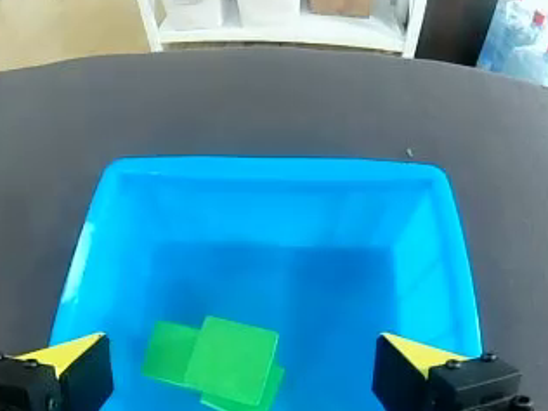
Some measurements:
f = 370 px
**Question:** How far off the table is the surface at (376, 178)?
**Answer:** approximately 71 millimeters

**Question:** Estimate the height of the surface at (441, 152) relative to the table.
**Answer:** approximately 0 millimeters

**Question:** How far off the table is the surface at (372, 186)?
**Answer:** approximately 66 millimeters

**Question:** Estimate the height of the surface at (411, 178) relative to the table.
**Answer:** approximately 71 millimeters

